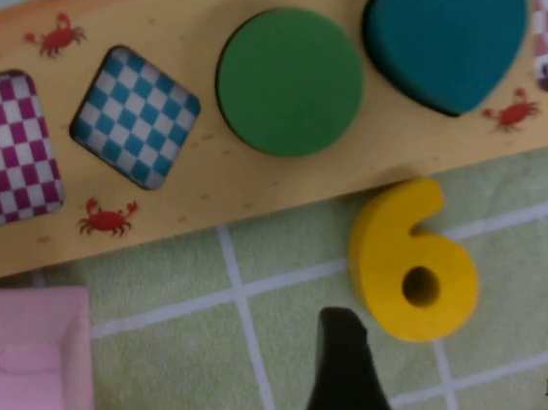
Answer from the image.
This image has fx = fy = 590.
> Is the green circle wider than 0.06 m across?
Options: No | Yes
No
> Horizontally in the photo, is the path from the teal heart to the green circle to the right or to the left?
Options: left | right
left
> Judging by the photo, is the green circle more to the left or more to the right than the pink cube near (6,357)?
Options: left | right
right
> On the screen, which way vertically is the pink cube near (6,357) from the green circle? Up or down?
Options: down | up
down
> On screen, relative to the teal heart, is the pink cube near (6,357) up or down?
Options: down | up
down
